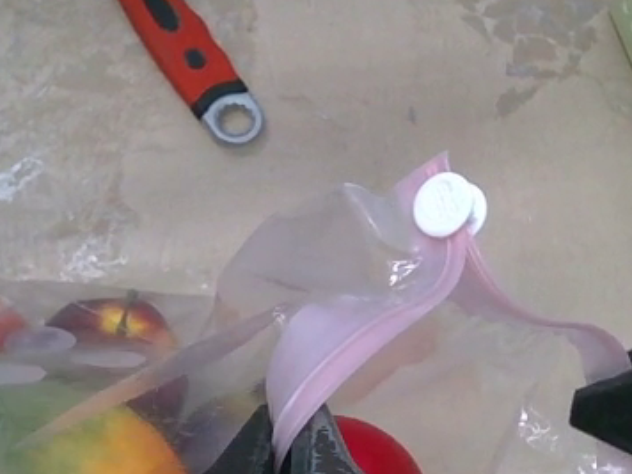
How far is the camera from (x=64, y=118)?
17.04 inches

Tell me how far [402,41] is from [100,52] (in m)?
0.179

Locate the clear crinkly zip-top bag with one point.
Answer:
(540, 448)

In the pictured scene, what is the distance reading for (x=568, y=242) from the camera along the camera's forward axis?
44.0cm

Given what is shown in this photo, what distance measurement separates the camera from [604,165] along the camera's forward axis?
0.459 m

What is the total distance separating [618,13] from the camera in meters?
0.480

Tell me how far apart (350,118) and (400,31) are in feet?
0.226

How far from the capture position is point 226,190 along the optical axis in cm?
42.9

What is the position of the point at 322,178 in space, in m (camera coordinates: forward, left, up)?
(0.437, -0.004, 0.033)

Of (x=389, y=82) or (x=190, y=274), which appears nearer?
(x=190, y=274)

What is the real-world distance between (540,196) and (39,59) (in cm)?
29.9

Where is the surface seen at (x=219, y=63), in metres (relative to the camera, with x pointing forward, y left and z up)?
(0.437, 0.054, 0.097)

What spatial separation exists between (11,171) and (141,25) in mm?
109

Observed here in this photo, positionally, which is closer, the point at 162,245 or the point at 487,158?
the point at 162,245

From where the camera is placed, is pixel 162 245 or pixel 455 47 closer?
pixel 162 245

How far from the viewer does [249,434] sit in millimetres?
119

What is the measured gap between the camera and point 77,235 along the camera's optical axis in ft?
1.350

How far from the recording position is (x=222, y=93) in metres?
0.432
